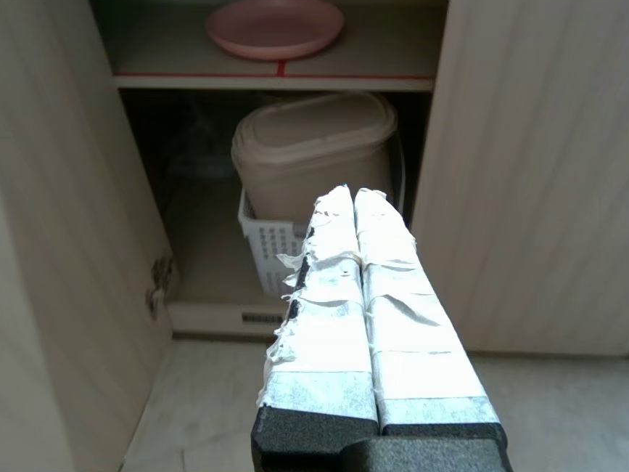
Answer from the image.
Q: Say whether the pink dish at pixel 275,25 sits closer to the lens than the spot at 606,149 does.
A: no
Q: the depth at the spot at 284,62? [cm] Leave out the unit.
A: 62.5
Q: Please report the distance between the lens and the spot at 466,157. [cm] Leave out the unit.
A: 53.2
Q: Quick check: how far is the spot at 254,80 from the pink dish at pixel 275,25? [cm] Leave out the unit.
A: 15.1
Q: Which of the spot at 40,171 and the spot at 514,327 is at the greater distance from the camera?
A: spot at 514,327
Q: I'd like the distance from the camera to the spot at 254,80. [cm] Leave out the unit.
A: 60.6
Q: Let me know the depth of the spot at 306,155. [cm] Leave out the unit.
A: 65.1
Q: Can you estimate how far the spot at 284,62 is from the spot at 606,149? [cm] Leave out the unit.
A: 40.1
